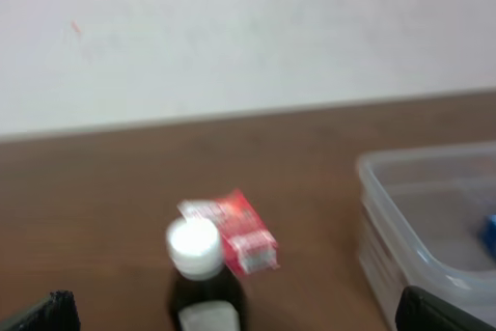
Query: For alignment with the red packet located at x=250, y=243, would you move the gripper left or right?
1. left 2. right
Result: 2.
Query: Could you estimate how far the dark bottle located at x=207, y=300 is from the fingertips of the gripper?
1. 26.1 cm 2. 17.6 cm 3. 11.9 cm
Result: 3.
Query: How far is the red packet located at x=250, y=243 beyond where the jaws currently end, along the gripper axis?
1. 10.4 cm 2. 6.2 cm 3. 3.7 cm 4. 17.3 cm
Result: 4.
